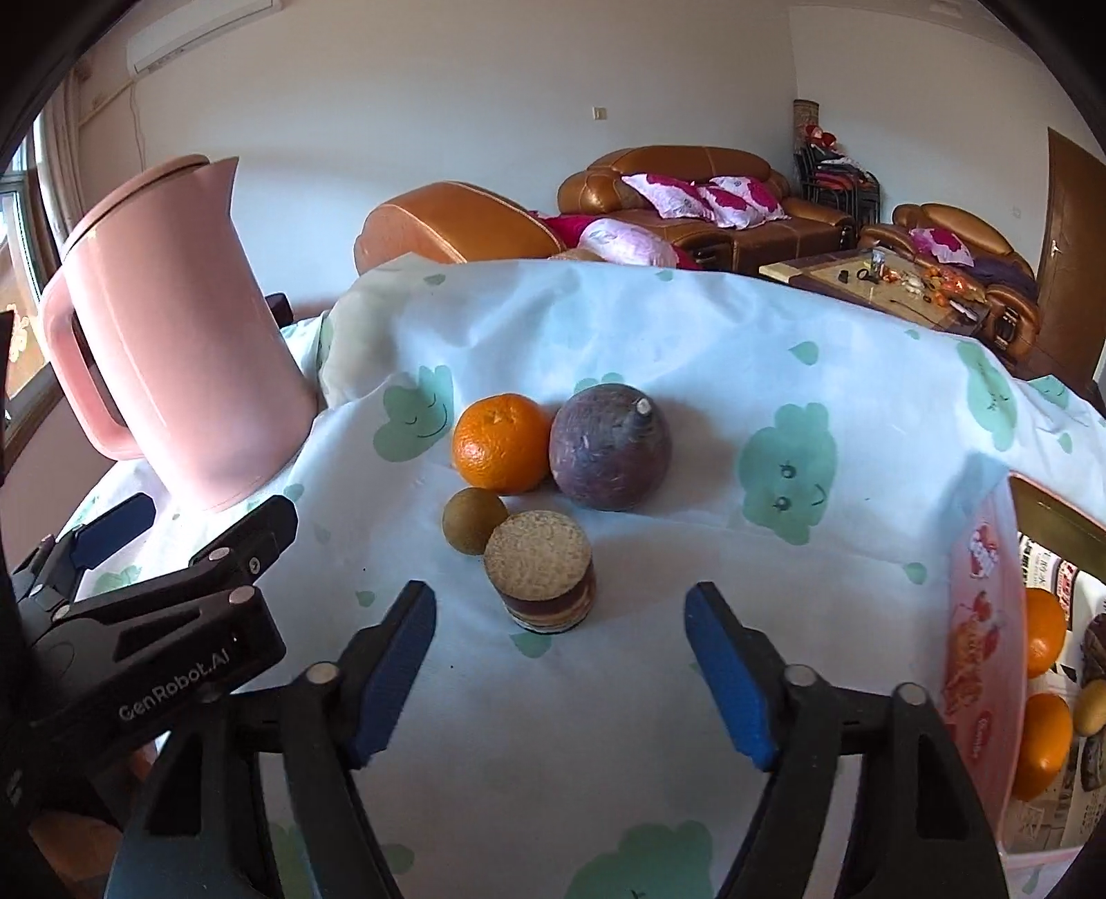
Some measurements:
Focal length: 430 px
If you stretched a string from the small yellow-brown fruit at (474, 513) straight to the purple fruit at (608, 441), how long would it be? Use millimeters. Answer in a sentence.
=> A string stretched from the small yellow-brown fruit at (474, 513) to the purple fruit at (608, 441) would measure 57 millimetres.
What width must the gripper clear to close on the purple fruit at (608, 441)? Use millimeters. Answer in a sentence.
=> From the image, the width of the purple fruit at (608, 441) is estimated at 47 millimetres.
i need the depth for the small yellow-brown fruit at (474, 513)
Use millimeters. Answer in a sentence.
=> From the lens, the small yellow-brown fruit at (474, 513) is about 160 millimetres away.
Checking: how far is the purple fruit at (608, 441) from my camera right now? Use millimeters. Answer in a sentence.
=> The camera sees the purple fruit at (608, 441) at a depth of 151 millimetres.
